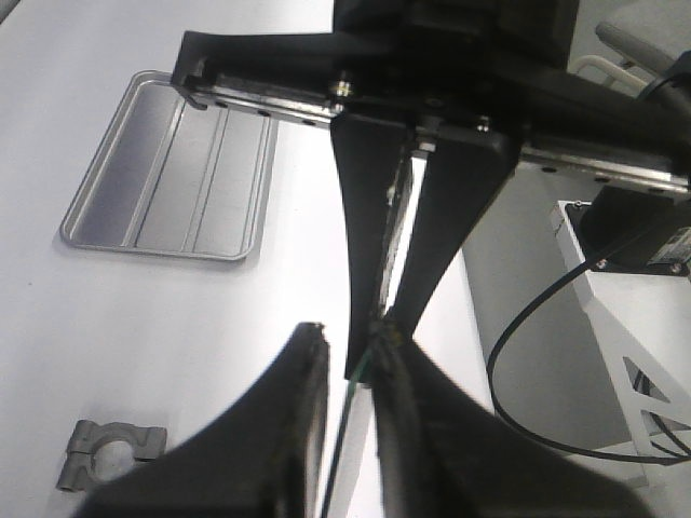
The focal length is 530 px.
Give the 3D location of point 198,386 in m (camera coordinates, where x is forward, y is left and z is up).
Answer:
(0.354, 0.099, -0.101)

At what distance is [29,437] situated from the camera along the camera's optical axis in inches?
12.50

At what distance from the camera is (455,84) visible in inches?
5.95

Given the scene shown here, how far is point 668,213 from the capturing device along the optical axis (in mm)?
431

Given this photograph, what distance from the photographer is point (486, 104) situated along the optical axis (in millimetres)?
149

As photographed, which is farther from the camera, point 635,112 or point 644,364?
point 644,364

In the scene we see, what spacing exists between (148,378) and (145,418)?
0.089ft

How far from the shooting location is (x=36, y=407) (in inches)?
12.98

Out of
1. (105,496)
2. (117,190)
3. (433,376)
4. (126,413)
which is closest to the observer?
(105,496)

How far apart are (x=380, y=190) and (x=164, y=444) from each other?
0.835 feet

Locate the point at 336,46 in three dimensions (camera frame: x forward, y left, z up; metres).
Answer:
(0.152, 0.003, 0.054)

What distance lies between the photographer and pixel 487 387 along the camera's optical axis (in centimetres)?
38.6

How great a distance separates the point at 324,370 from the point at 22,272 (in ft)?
1.190

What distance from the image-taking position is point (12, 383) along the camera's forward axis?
13.27 inches

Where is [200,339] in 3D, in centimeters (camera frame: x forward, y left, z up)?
(37.7, 10.4, -7.4)

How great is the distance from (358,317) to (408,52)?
7.4 cm

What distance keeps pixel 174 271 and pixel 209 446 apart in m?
0.361

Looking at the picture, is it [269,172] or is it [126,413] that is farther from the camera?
[269,172]

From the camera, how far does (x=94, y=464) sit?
1.018 feet

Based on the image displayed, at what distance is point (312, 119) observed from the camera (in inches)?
6.46

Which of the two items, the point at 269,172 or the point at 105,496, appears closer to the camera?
the point at 105,496

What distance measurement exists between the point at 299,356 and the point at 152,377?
28.5 centimetres

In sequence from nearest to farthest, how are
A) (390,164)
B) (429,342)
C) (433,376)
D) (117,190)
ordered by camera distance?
(433,376)
(390,164)
(429,342)
(117,190)
